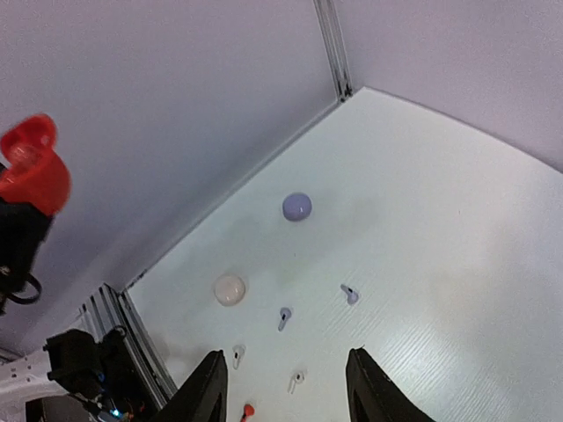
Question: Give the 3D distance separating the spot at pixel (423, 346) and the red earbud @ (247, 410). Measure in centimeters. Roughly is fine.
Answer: About 24 centimeters.

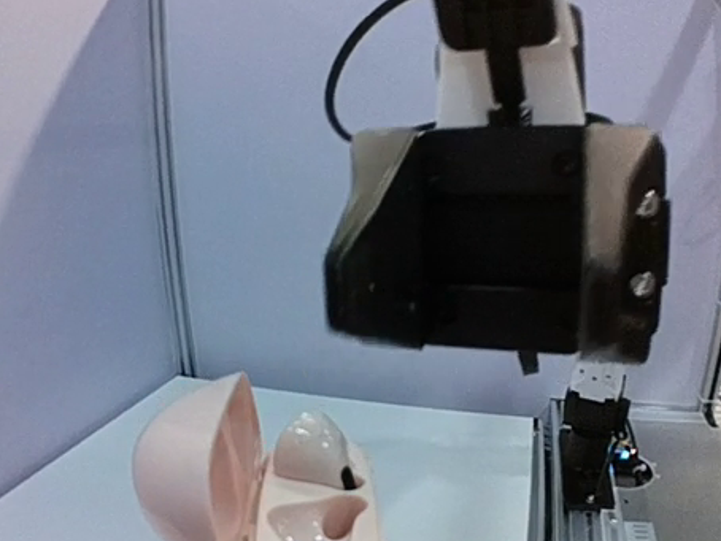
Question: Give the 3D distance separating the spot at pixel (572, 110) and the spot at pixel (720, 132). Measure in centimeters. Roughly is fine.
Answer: About 72 centimeters.

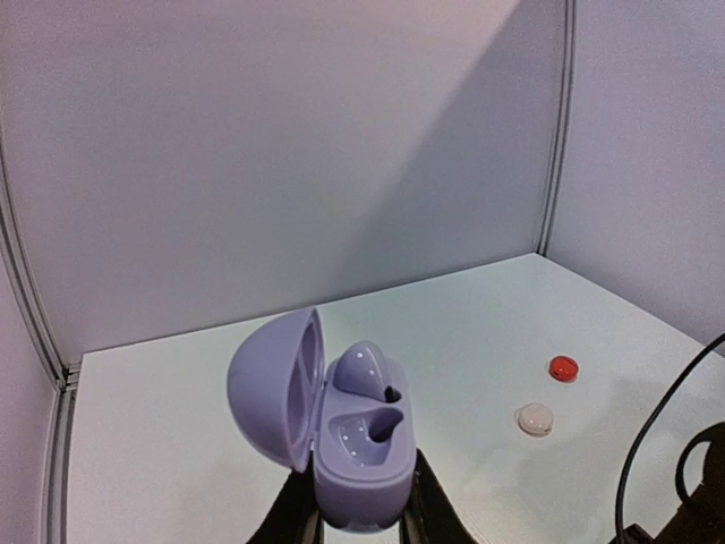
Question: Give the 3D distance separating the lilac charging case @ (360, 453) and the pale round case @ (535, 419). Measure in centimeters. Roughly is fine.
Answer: About 48 centimeters.

